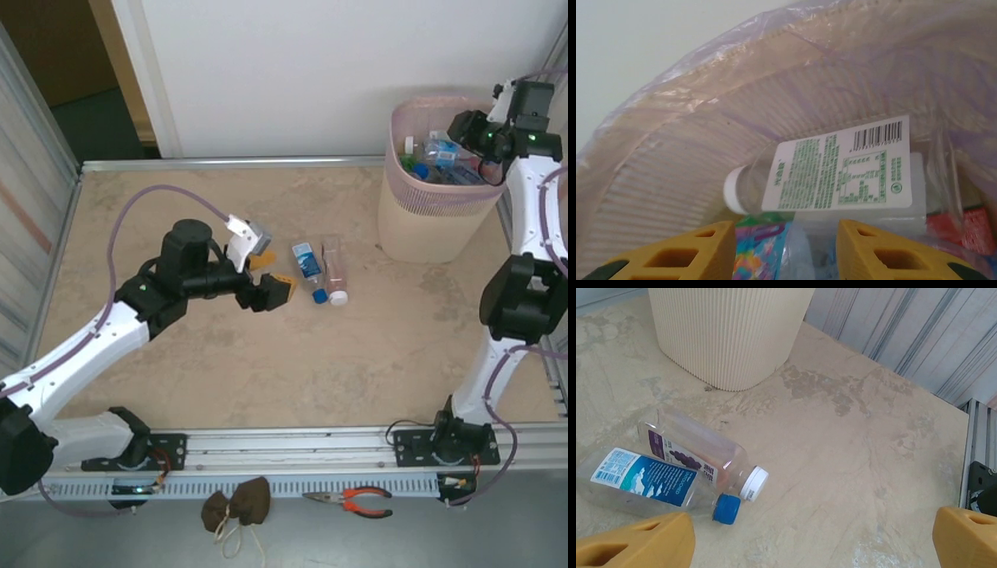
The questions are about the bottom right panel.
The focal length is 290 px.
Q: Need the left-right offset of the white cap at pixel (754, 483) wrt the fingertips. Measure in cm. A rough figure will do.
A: I'd say 6 centimetres left.
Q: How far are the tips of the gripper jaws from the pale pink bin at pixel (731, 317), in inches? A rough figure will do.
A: My estimate: 13 inches.
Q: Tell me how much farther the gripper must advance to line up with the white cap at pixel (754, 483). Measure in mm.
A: About 188 millimetres.
